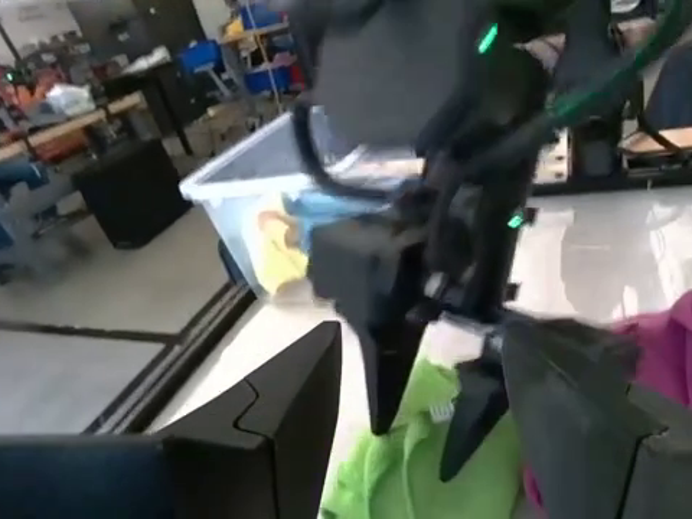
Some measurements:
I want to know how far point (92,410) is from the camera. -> Looks like 74 inches.
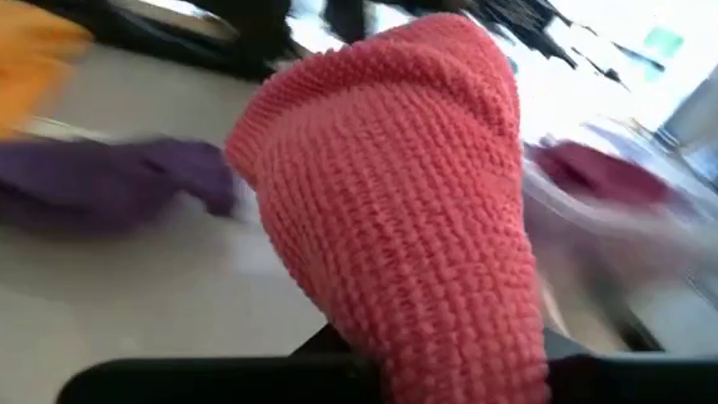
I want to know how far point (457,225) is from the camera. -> Looks like 3 inches.
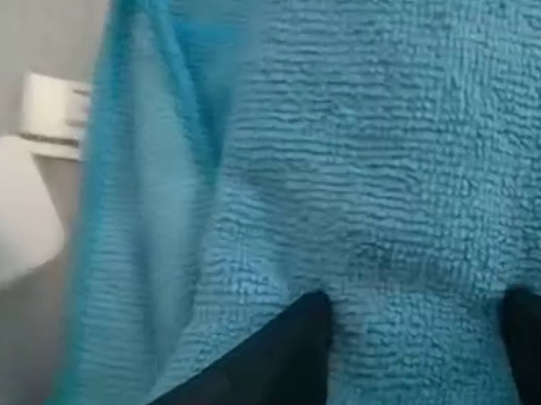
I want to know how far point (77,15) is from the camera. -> Looks like 6 inches.
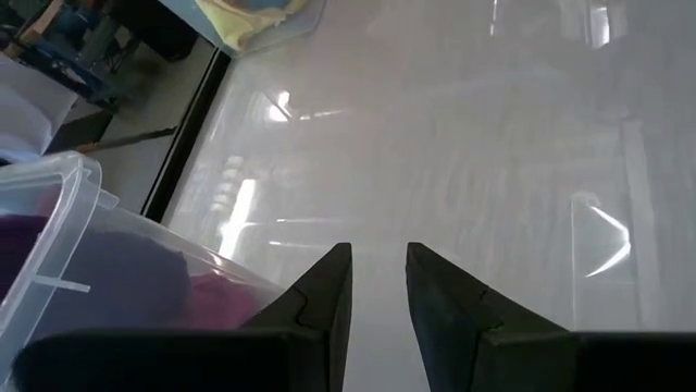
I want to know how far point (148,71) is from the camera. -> Looks like 132 inches.
